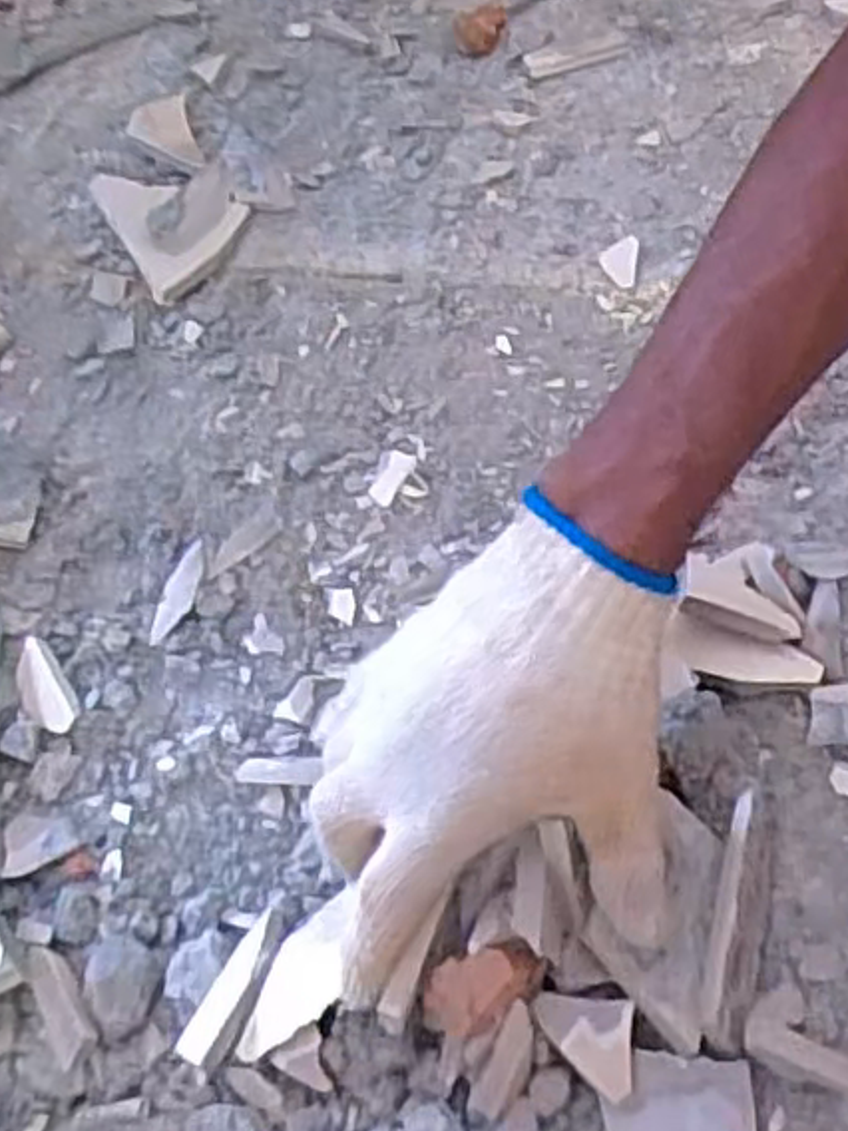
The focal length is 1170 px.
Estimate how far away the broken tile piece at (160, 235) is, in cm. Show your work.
Edge pixels: (97, 174), (175, 302)
Actual span ~ 9.3 cm
Span in pixels = sqrt((175 - 97)**2 + (302 - 174)**2) = 150 px
Distance = focal length * actual span / span in pixels = 1170 * 9.3 / 150 = 72.5 cm
